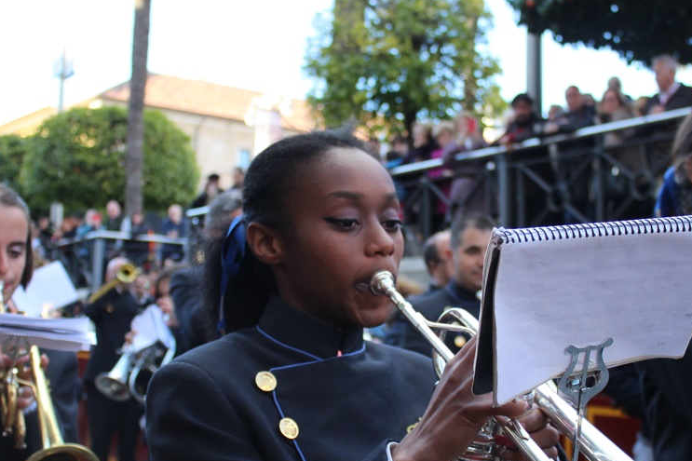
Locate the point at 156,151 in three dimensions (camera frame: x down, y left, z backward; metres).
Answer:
(-1.87, 4.50, -22.88)

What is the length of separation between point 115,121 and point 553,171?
49.0ft

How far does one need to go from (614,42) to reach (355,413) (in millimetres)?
7650

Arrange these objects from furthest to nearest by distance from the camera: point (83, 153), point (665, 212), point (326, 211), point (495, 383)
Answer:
point (83, 153) → point (665, 212) → point (326, 211) → point (495, 383)

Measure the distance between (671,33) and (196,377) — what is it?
7925 millimetres

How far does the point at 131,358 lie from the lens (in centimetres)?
822

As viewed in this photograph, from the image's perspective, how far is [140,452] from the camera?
415 inches

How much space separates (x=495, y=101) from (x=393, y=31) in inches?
78.2

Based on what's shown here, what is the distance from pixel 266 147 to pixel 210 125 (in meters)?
50.7

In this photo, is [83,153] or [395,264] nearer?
[395,264]

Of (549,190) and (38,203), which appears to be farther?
(38,203)

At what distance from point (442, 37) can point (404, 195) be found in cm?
169

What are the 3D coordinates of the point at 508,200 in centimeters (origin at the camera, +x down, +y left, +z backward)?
(-26, -144, -846)

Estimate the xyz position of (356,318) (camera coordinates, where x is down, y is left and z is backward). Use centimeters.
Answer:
(19, -2, -209)

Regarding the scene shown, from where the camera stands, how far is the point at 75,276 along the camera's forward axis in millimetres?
15314

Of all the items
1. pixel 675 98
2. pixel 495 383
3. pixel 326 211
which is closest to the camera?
pixel 495 383

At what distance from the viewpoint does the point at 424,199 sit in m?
9.52

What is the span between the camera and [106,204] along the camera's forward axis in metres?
21.8

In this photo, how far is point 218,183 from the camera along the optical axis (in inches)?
540

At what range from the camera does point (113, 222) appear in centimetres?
1793

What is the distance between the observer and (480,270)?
17.3 ft

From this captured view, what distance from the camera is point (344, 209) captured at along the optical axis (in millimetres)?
2050

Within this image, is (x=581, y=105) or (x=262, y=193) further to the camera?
(x=581, y=105)
